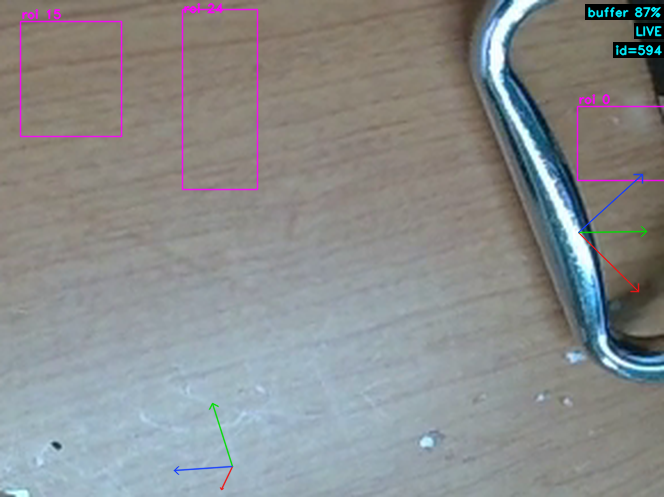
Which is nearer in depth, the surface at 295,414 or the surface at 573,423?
the surface at 295,414
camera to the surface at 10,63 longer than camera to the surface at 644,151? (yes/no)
no
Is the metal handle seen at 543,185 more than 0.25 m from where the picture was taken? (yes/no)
no
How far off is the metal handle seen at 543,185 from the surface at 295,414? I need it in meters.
0.071 m
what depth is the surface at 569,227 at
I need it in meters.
0.200 m
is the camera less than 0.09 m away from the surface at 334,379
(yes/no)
no
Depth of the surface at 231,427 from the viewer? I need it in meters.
0.188 m
